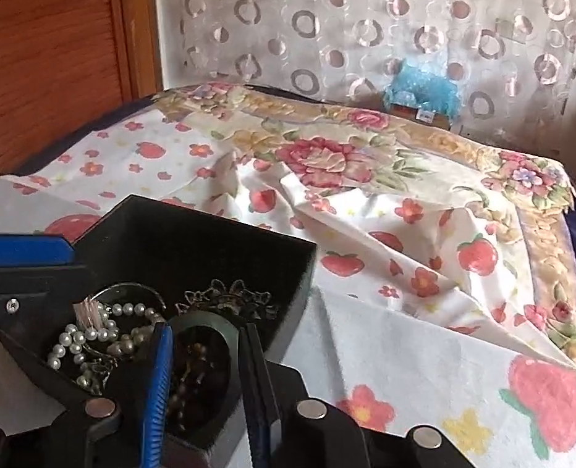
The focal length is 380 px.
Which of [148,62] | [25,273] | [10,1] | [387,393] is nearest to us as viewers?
[25,273]

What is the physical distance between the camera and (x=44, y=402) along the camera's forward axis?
0.17 meters

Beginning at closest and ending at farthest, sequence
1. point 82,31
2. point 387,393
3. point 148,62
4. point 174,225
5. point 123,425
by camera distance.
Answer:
point 123,425
point 387,393
point 174,225
point 82,31
point 148,62

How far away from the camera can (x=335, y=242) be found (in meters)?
0.71

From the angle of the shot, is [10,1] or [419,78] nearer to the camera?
[10,1]

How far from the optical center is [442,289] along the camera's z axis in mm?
571

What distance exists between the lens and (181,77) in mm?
2115

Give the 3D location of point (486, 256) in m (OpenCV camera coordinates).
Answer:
(0.336, 0.035, 0.574)

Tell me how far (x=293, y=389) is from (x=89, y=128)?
3.620 ft

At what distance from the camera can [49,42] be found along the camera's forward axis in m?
0.80

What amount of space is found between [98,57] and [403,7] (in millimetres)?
1400

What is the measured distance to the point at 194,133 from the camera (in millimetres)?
1030

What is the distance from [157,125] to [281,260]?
928 millimetres

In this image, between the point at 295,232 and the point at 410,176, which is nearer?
the point at 295,232

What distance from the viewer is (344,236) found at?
0.71 meters

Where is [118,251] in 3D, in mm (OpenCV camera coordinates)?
(-108, 11, 228)

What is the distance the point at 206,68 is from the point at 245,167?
1.45 meters

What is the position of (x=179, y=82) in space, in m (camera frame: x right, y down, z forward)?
(-0.630, -0.938, 2.134)

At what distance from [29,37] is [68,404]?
1006 mm

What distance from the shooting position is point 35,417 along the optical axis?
0.513 ft

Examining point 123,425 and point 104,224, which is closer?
point 123,425

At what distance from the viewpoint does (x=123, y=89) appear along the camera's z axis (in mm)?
1163

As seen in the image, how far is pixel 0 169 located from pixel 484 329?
1082mm
